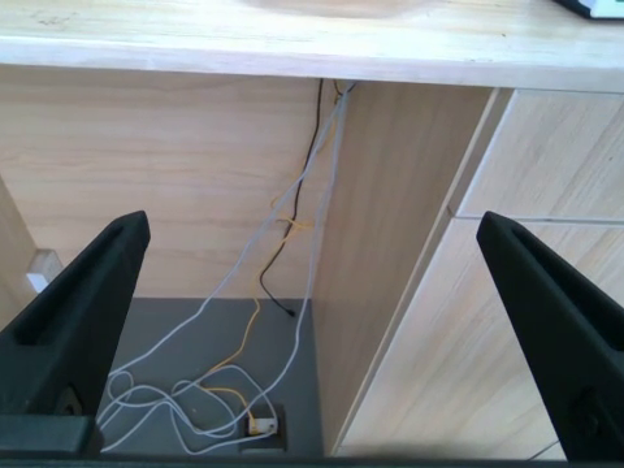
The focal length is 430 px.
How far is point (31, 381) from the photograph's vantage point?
0.233 ft

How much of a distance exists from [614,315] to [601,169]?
319 mm

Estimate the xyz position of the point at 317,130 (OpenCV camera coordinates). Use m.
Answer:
(0.012, -0.218, 0.924)

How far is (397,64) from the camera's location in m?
0.301

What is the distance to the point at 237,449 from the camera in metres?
1.053

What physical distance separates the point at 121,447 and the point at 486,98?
1.114 m

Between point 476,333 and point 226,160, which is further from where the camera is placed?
point 226,160

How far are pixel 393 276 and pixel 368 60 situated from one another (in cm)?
31.3

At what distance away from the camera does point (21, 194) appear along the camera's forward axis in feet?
3.278

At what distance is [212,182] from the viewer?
1010 millimetres

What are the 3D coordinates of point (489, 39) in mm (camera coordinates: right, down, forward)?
(134, -147, 340)

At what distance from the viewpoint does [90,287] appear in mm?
95

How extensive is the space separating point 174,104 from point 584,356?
0.891 metres

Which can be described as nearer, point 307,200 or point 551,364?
point 551,364

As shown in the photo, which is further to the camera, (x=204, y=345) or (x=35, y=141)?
(x=204, y=345)

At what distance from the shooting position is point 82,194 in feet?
3.315

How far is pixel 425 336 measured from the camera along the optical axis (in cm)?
54.4

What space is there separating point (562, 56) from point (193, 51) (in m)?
0.270

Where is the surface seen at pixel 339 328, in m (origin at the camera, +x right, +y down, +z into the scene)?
(0.057, 0.194, 0.891)

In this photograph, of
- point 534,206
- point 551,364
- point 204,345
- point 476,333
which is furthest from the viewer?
point 204,345

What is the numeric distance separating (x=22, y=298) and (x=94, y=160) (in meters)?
0.418

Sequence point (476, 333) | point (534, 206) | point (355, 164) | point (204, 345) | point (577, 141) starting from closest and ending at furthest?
point (577, 141), point (534, 206), point (476, 333), point (355, 164), point (204, 345)

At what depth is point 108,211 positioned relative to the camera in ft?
3.457
